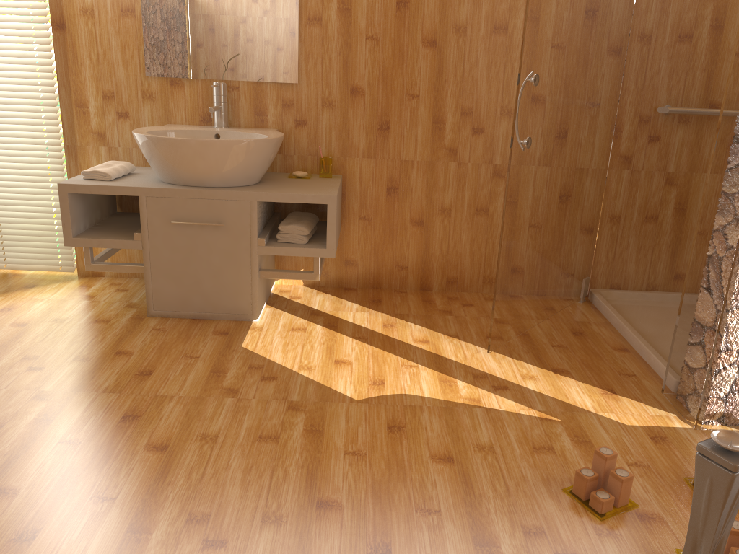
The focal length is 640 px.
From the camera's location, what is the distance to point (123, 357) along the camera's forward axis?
7.88 ft

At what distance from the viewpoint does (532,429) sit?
6.71 feet

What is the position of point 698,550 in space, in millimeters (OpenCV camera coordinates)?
(622, 516, 1208)

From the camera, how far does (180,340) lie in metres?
2.56

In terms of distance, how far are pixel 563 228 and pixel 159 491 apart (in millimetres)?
1948

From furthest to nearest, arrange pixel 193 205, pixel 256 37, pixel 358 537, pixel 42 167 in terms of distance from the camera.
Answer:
pixel 42 167 > pixel 256 37 > pixel 193 205 > pixel 358 537

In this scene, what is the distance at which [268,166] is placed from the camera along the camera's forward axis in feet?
9.09

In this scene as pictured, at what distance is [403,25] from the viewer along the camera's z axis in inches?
113

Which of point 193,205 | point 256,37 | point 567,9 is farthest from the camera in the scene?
point 256,37

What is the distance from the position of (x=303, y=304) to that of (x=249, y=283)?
354 millimetres

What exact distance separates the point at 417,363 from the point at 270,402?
2.03 ft

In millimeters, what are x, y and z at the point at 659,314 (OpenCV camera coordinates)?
(1383, 177, 3048)

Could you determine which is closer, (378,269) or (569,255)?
(569,255)

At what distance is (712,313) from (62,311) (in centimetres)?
254

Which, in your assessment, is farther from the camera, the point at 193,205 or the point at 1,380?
the point at 193,205

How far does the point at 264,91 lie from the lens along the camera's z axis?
2960 mm

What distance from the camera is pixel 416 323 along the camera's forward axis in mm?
2844

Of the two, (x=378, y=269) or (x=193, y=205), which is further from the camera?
(x=378, y=269)

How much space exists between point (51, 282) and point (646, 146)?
9.66ft

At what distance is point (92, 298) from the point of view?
296cm

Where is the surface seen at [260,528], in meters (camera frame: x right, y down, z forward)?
(-0.26, 0.61, 1.56)

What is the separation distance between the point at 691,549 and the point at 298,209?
2.31 metres

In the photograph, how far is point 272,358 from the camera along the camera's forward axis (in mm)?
2446
